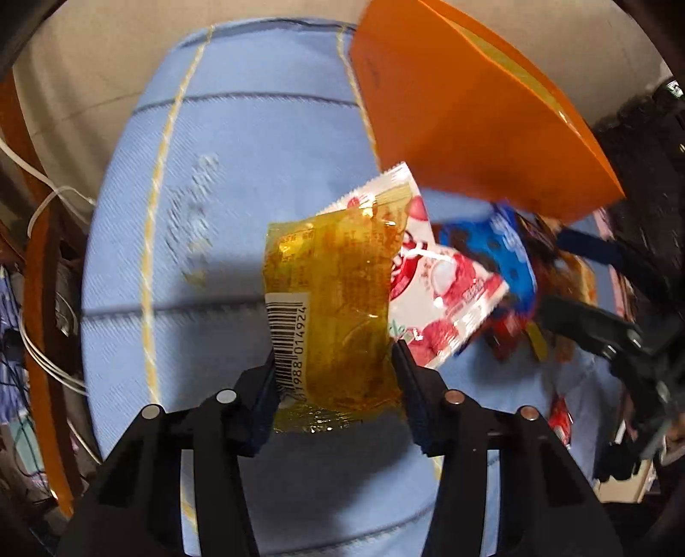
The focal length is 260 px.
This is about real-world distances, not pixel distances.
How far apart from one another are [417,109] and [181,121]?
16.4cm

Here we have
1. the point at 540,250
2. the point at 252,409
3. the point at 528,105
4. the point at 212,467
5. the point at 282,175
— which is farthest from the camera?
the point at 540,250

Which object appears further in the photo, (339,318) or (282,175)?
(282,175)

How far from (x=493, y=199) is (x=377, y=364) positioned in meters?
0.197

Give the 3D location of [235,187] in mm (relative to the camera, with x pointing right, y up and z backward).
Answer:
(-63, 58, -144)

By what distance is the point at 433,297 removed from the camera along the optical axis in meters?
0.125

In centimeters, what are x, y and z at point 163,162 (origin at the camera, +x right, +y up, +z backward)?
(-11.6, 7.9, -13.2)

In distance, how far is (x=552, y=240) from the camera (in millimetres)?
217

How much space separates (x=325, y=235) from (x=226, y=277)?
2.40 inches

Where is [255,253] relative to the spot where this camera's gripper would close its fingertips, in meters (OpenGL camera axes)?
(-0.046, 0.050, -0.008)

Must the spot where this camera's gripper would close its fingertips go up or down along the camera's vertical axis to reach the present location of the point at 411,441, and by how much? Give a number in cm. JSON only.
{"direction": "down", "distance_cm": 6.2}

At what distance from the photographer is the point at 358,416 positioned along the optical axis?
0.316 feet

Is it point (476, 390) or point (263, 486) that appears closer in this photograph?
point (263, 486)

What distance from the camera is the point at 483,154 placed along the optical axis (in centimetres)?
14.2

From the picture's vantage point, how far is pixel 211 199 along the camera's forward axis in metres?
0.138

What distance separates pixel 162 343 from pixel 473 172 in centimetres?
22.6

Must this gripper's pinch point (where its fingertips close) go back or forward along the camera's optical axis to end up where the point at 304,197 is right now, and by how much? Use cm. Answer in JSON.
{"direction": "forward", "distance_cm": 2.5}

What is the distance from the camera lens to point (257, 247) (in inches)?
5.50

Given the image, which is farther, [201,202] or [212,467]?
[201,202]

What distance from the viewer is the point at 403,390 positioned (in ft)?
0.300

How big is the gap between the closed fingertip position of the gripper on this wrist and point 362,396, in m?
0.037

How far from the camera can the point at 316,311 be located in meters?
0.099

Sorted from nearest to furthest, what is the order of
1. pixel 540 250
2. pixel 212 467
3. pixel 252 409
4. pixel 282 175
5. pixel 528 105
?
pixel 212 467 → pixel 252 409 → pixel 528 105 → pixel 282 175 → pixel 540 250

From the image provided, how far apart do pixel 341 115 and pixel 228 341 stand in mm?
184

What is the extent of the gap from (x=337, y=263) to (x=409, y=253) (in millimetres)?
42

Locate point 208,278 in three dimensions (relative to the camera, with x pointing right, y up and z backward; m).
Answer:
(-0.069, 0.002, -0.127)

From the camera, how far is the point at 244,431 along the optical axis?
64 millimetres
